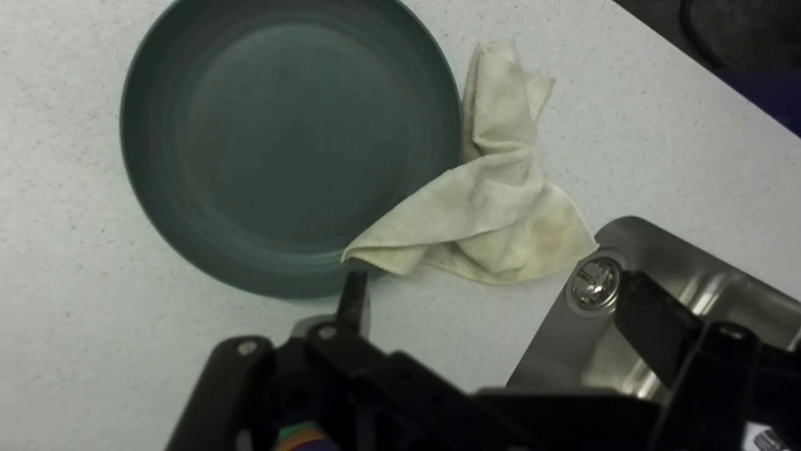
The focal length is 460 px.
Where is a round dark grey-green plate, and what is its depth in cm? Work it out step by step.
Location: (290, 119)
Edges: (123, 149), (460, 149)
Apparent size = 460 - 123 = 337 px
Actual size ≈ 25.4 cm
Depth = focal length × actual size / apparent size = 460 × 25.4 / 337 = 34.7 cm
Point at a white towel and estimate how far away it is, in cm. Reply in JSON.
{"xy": [490, 226], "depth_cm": 40.4}
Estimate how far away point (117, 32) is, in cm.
32.5
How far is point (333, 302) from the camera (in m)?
0.433
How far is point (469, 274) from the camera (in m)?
0.457
